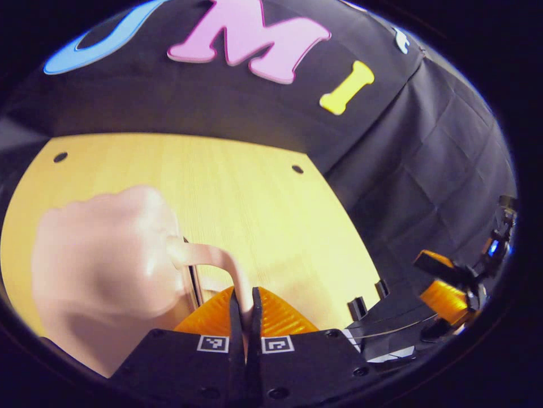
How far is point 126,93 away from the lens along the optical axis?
26.4 centimetres

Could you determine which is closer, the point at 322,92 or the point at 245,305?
the point at 245,305

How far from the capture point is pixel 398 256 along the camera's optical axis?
37.27 inches

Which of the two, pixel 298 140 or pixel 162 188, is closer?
pixel 162 188

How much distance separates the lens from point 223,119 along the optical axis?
0.497m

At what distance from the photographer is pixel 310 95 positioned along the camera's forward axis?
495mm

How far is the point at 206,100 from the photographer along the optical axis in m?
0.408

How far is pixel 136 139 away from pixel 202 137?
0.756 feet

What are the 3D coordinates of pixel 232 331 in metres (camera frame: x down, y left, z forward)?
(0.076, 0.017, 0.071)

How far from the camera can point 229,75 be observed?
0.359m

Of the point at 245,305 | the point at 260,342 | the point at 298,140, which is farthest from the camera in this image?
the point at 298,140

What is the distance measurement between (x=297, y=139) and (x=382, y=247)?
86.9 centimetres

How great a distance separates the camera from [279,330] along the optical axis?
0.076 meters

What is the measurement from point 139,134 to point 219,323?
24.46 inches

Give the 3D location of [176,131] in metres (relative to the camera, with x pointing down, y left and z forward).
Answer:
(-0.268, 0.295, 0.476)

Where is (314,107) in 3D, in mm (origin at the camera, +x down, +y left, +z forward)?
(-383, -164, 544)

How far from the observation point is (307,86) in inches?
18.10

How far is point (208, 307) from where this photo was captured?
0.096 meters

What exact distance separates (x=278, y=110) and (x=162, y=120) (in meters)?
0.368

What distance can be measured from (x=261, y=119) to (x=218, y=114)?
0.148 meters

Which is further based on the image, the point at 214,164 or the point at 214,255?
the point at 214,164

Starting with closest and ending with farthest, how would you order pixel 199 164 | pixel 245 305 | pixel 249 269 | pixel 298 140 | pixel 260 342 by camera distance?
pixel 260 342, pixel 245 305, pixel 249 269, pixel 199 164, pixel 298 140

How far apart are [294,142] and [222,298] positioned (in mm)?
694
